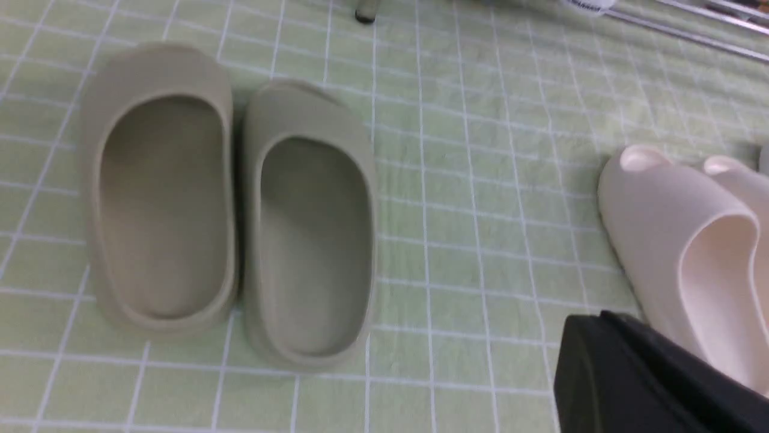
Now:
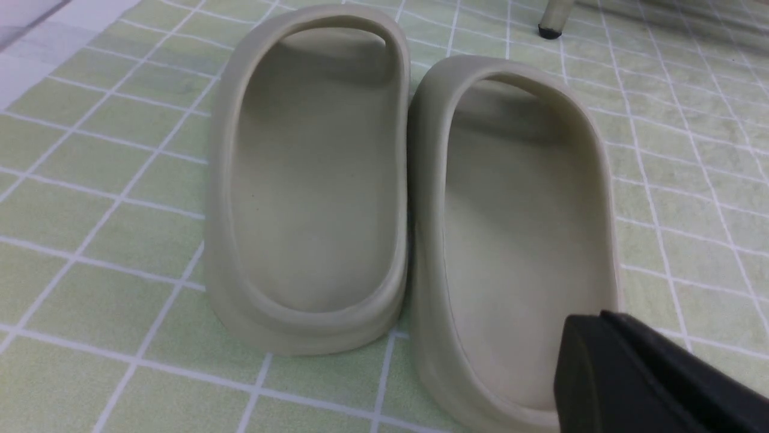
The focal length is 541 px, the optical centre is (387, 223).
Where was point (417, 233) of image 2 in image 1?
[244, 246]
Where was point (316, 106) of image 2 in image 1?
[163, 136]
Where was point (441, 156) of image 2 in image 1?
[256, 193]
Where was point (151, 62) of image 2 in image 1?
[14, 94]
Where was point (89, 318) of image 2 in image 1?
[19, 332]
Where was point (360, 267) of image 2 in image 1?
[204, 276]
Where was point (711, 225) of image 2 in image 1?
[462, 197]
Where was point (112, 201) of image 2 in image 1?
[10, 238]
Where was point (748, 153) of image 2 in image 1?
[505, 127]
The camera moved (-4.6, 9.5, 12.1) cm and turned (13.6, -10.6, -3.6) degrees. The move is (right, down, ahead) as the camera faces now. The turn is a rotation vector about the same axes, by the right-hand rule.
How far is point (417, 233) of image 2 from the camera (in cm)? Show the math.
Match in image 1: (244, 246)
Lens distortion: small
Without the rotation = (244, 246) rotated by (-13.6, 10.6, 3.6) degrees = (339, 370)
Shift in y = 370 − 233 = 137 px
Pixels from centre = 370 − 223 = 147 px
Depth = (focal length × move down − pixels from centre × move ahead) / shift = (541 × 9.5 − 147 × 12.1) / 137 = (5139.5 − 1778.7) / 137 = 3360.8 / 137 = 24.5 cm
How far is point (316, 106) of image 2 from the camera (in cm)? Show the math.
Match in image 1: (163, 136)
Lens distortion: small
Without the rotation = (163, 136) rotated by (-13.6, 10.6, 3.6) degrees = (277, 257)
Shift in y = 257 − 106 = 151 px
Pixels from centre = 257 − 223 = 34 px
Depth = (focal length × move down − pixels from centre × move ahead) / shift = (541 × 9.5 − 34 × 12.1) / 151 = (5139.5 − 411.4) / 151 = 4728.1 / 151 = 31.3 cm
